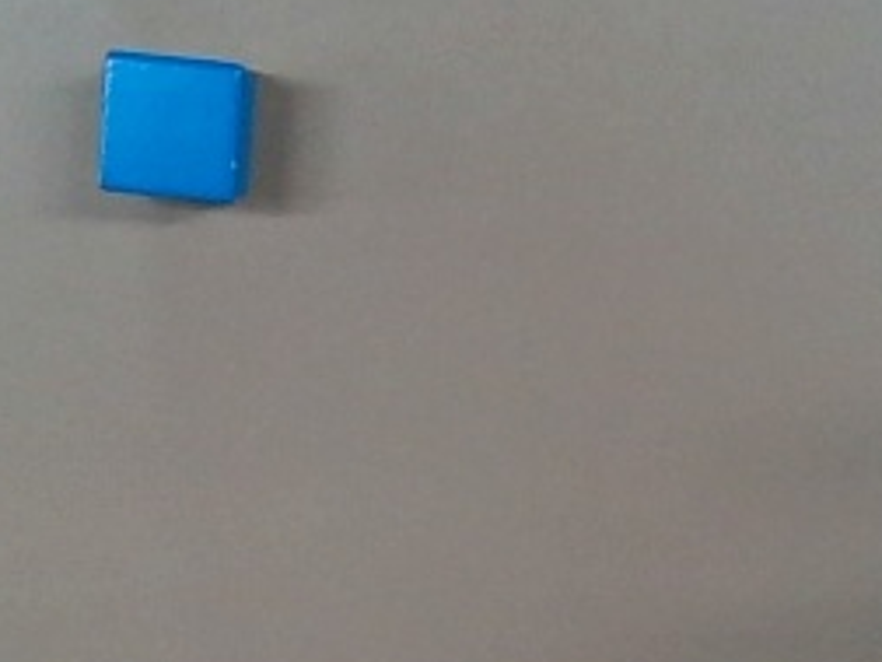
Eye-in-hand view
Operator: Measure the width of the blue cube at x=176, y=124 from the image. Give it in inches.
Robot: 2.2 in
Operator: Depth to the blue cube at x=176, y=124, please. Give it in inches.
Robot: 19.2 in
